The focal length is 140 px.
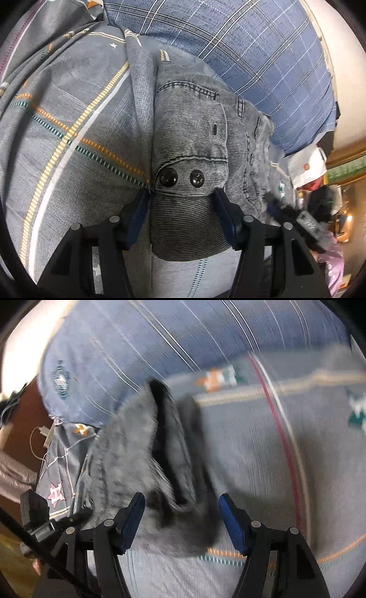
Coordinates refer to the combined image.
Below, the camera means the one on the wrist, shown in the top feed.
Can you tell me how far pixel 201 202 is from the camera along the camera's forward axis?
0.360 feet

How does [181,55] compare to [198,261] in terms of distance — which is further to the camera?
[181,55]

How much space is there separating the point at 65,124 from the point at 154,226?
12.7 centimetres

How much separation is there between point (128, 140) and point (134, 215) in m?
0.081

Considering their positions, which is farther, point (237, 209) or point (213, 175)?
point (213, 175)

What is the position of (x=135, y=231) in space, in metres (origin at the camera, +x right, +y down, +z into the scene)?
(-0.029, 0.048, 0.076)

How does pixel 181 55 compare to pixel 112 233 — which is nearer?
pixel 112 233

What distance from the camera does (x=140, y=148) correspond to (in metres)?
0.139

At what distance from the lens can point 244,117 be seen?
0.563ft

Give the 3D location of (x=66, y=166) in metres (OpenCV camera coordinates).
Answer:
(-0.102, 0.012, 0.094)

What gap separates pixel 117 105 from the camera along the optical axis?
139mm

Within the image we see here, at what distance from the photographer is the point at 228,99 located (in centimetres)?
16.3

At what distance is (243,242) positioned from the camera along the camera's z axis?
0.062 m

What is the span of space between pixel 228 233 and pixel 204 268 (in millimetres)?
126

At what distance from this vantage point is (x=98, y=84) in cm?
13.0

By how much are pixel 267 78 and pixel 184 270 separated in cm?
46.7

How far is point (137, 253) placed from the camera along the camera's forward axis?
4.08 inches
